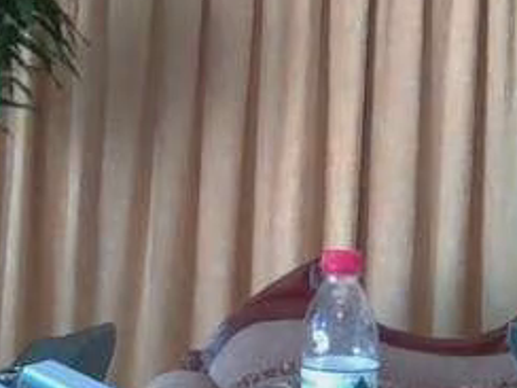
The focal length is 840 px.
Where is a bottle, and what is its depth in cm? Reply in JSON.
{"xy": [342, 357], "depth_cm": 64.9}
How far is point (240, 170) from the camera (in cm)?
267.4
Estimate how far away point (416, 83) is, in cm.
259.9
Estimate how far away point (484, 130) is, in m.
2.609
